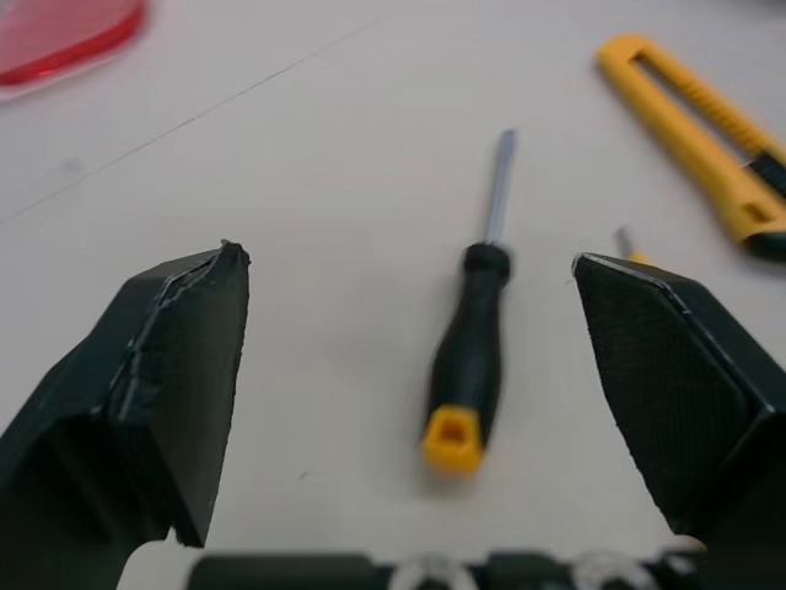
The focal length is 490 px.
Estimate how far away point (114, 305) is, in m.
0.07
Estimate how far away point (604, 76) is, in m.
0.27
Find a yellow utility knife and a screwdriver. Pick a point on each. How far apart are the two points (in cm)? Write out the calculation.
Yellow utility knife: pixel (746, 193), depth ≈ 19.6 cm
Screwdriver: pixel (468, 359), depth ≈ 16.7 cm
Gap across the image ≈ 13.5 cm
Depth gap = 19.6 - 16.7 = 2.9 cm
Total distance = √(gap across the image² + depth gap²) = √(13.5² + 2.9²) = 13.8 cm
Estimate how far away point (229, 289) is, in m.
0.09
